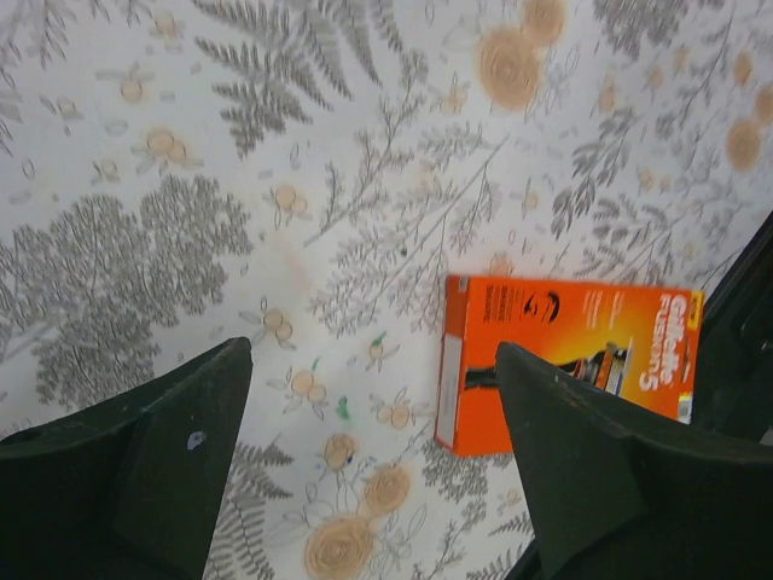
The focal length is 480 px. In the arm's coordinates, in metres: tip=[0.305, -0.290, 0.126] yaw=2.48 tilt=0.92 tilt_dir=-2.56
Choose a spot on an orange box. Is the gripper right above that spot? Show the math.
Orange box: at (626, 338)
Going straight down, the gripper lands at: (297, 324)
Error right in the image ≈ 0.204 m
Error up in the image ≈ -0.013 m
Image right, in the arm's axes = (cos(yaw), sin(yaw)) = (cos(2.48), sin(2.48)) = (-0.789, 0.614)
Image up, in the arm's axes = (-sin(yaw), cos(yaw)) = (-0.614, -0.789)
Move = error right × image right + error up × image up = 0.204 × (-0.789, 0.614) + (-0.013) × (-0.614, -0.789) = (-0.153, 0.136) m
New position = tip + move = (0.305, -0.290) + (-0.153, 0.136) = (0.152, -0.154) m
Length of the move = √((-0.153)² + 0.136²) = 0.205 m
Lined up (within 0.02 m)? 0.205 ≥ 0.02, so no
